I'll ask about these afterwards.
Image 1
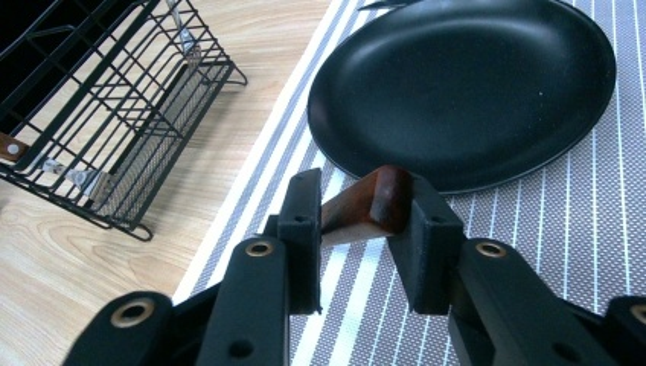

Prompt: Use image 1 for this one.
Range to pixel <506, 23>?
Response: 27.2 centimeters.

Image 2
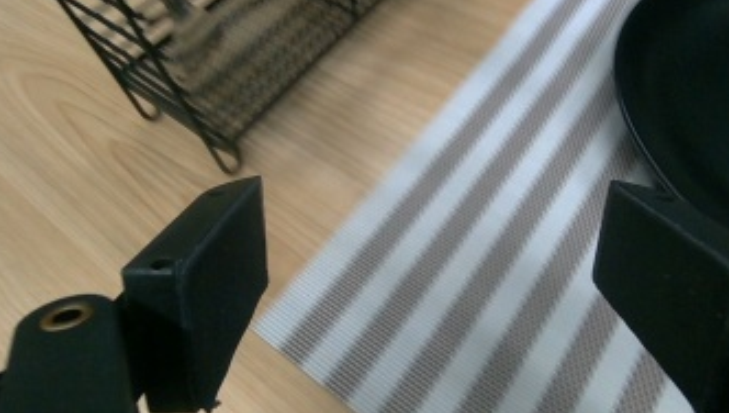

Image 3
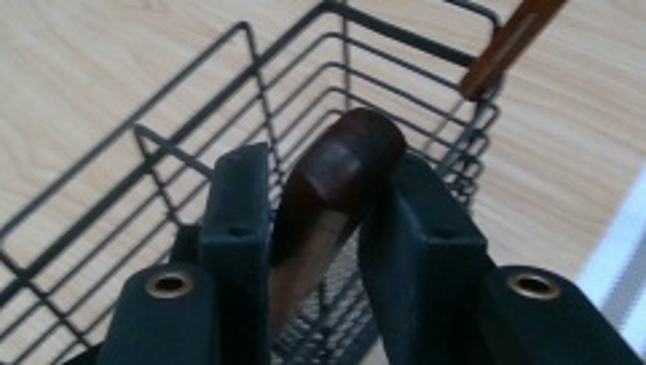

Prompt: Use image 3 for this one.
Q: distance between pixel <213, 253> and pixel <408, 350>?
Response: 3.0 centimeters.

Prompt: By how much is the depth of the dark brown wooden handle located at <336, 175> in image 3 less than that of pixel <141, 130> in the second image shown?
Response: 17.2 centimeters.

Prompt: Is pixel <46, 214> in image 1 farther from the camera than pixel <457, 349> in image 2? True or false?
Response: True.

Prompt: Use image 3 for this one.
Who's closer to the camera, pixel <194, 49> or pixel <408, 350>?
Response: Pixel <408, 350>.

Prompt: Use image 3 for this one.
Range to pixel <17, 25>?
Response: 45.6 centimeters.

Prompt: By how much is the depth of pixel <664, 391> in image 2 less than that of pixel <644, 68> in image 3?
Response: 21.1 centimeters.

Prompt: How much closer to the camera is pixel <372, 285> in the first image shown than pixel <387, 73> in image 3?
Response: 18.3 centimeters.

